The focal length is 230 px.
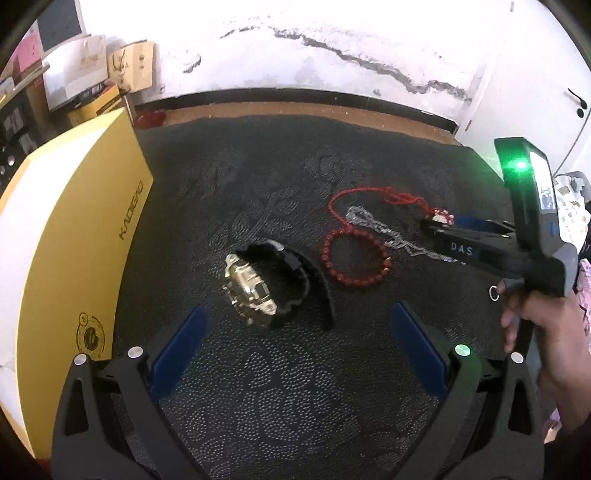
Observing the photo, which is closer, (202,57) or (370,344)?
(370,344)

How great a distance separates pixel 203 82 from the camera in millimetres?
1142

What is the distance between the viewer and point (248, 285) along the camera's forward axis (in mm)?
138

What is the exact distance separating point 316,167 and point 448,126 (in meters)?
1.86

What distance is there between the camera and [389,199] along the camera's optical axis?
253mm

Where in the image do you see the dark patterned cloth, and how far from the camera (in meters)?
(281, 399), 0.136 meters

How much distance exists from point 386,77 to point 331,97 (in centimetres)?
42.6

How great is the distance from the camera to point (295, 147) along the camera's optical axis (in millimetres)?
292

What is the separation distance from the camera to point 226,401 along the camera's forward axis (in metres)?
0.13

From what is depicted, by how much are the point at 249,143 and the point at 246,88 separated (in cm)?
128.3

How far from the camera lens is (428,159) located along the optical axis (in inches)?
12.59

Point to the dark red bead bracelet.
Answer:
(355,259)

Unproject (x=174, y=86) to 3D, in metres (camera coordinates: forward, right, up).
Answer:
(1.114, -0.830, 1.040)

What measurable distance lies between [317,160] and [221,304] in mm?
208

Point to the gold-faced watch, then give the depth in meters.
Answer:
(255,292), 0.136 meters

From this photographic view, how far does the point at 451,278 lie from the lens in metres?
0.20

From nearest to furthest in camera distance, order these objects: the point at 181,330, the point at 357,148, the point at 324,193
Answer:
the point at 181,330
the point at 324,193
the point at 357,148

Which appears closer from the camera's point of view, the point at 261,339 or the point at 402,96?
the point at 261,339

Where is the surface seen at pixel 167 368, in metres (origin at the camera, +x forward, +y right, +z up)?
(0.066, -0.049, -0.049)

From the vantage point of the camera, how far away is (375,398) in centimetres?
13.8

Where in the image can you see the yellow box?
(74, 236)
